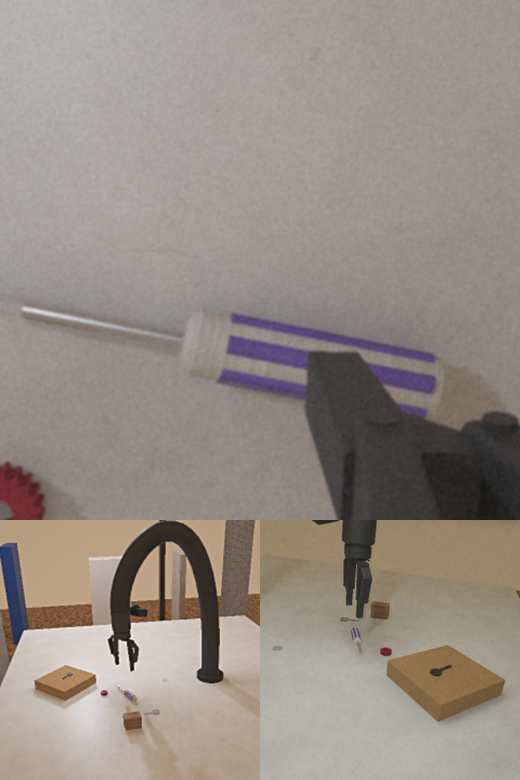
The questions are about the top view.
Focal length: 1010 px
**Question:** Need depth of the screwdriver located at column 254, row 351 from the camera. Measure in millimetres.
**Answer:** 233 millimetres

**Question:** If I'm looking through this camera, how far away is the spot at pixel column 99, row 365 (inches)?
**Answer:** 9.8 inches

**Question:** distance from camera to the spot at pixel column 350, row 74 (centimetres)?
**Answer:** 24.0 centimetres

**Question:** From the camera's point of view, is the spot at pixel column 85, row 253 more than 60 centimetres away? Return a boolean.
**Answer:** False

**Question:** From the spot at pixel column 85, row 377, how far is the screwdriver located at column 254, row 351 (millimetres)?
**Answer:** 46 millimetres

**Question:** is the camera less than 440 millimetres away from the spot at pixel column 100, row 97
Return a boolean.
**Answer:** True

